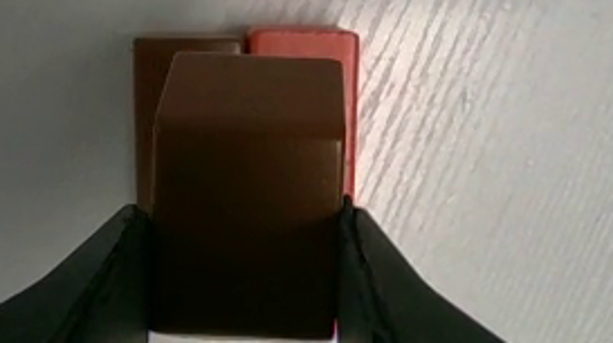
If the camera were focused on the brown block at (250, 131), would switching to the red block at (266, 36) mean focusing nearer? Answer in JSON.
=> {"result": "no"}
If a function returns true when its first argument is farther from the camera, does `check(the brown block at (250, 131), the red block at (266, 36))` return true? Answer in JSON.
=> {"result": "no"}
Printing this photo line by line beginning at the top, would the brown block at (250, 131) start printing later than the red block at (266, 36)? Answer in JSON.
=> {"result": "yes"}
